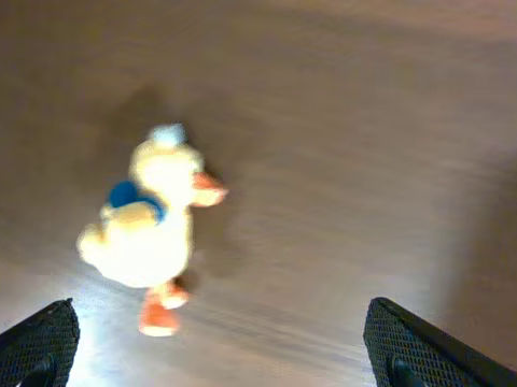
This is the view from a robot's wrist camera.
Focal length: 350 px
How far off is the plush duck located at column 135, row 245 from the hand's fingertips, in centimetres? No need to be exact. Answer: 14 centimetres
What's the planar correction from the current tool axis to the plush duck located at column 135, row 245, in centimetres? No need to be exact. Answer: left: 6 centimetres; down: 6 centimetres
